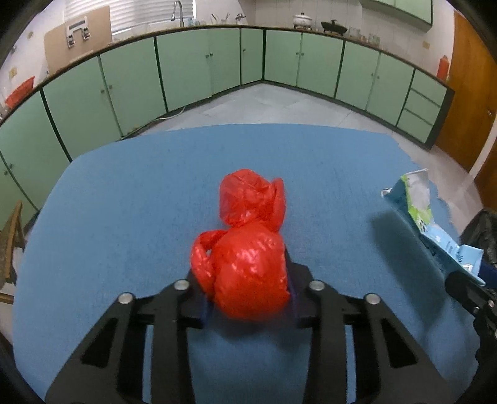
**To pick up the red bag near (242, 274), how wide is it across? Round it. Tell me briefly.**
It measures about 5 centimetres.

